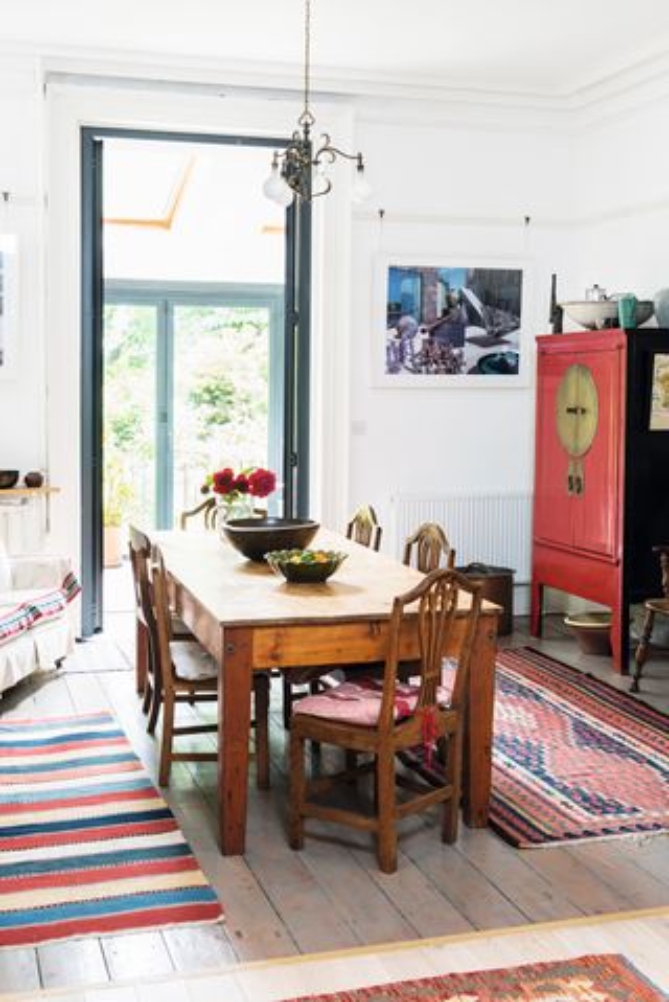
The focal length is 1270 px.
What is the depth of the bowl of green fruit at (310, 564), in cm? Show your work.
Edge pixels: (266, 559), (344, 559)
Real span ≈ 27.1 cm
Span in pixels = 344 - 266 = 78 px
Distance = focal length × real span / span in pixels = 1270 × 27.1 / 78 = 441.2 cm
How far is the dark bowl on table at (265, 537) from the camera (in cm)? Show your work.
Edge pixels: (223, 532), (318, 529)
Real span ≈ 36.0 cm
Span in pixels = √((318 - 223)² + (532 - 529)²) = 95 px
Distance = focal length × real span / span in pixels = 1270 × 36.0 / 95 = 481.3 cm
